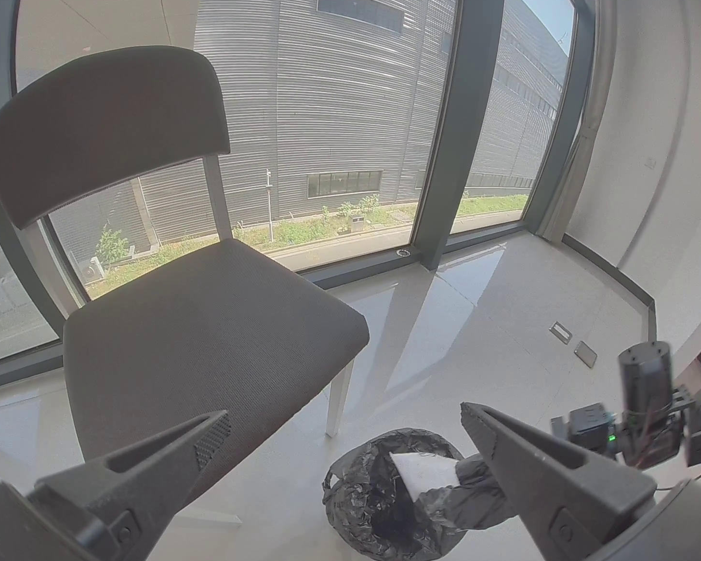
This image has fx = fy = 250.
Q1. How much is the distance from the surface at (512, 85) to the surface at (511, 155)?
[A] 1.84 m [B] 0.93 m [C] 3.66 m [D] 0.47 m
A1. [D] 0.47 m

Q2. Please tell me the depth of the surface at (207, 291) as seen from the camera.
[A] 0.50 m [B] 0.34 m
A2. [B] 0.34 m

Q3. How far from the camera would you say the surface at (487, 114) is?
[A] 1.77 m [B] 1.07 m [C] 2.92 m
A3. [B] 1.07 m

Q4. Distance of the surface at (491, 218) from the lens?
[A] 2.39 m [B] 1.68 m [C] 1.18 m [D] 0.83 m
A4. [B] 1.68 m

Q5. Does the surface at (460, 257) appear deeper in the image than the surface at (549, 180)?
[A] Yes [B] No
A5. [B] No

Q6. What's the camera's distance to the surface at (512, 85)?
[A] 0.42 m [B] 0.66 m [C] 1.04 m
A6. [C] 1.04 m

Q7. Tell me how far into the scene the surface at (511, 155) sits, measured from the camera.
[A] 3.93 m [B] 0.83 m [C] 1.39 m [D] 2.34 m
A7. [C] 1.39 m

